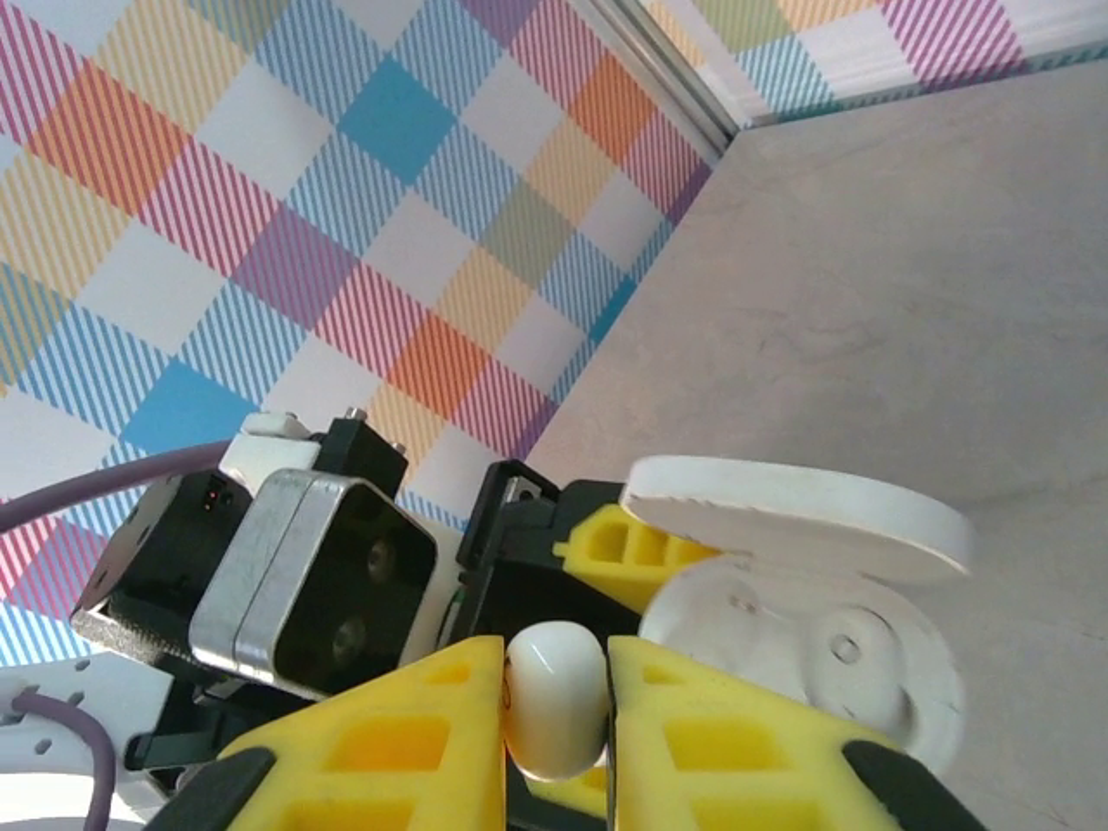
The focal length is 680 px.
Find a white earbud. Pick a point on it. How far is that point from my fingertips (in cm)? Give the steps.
Where the fingertips would meet: pixel (556, 674), depth ≈ 9.3 cm
White earbud: pixel (554, 702), depth ≈ 7.9 cm
Ahead = object depth - fingertip depth = 7.9 - 9.3 = -1.4 cm
Right of the fingertips ≈ 0.0 cm
Down from the fingertips ≈ -0.2 cm
Total distance = √(ahead² + right² + down²) = √((-1.4)² + 0.0² + (-0.2)²) = 1.4 cm
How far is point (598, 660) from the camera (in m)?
0.081
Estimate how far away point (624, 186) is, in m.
0.789
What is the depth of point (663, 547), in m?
0.161
